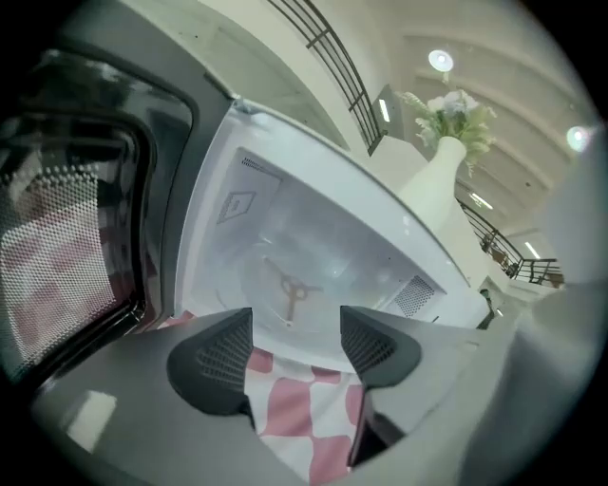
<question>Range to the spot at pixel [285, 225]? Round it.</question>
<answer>15 inches</answer>
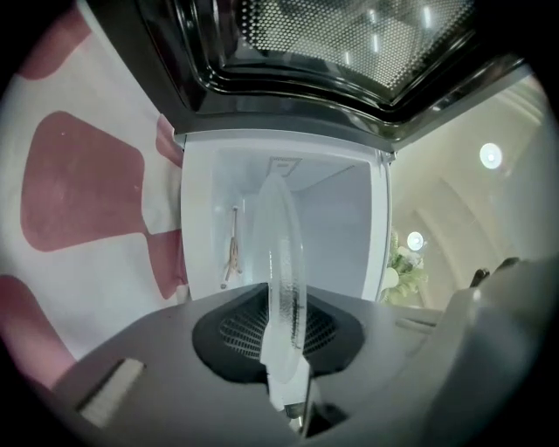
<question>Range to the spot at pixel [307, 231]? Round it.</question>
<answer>14 inches</answer>
